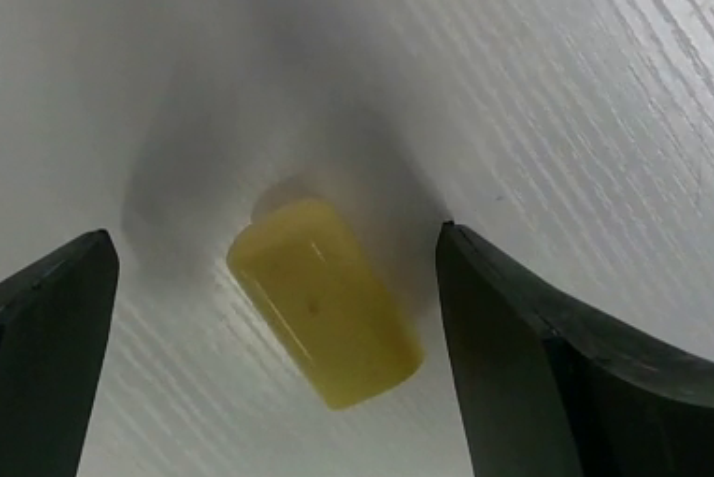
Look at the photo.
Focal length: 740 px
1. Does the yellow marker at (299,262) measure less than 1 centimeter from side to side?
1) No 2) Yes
1) No
